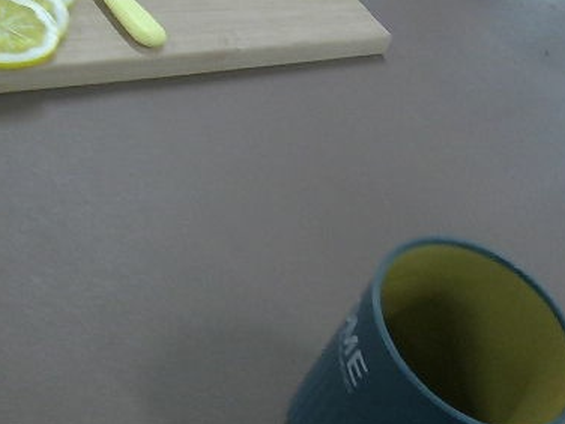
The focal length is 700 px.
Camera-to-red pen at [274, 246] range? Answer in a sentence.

I'd need a view that shows the red pen, and this one doesn't.

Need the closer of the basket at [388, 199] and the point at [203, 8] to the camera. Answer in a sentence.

I'd need a view that shows the basket, and this one doesn't.

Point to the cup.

[432, 397]

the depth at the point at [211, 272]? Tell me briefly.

The depth is 343 millimetres.

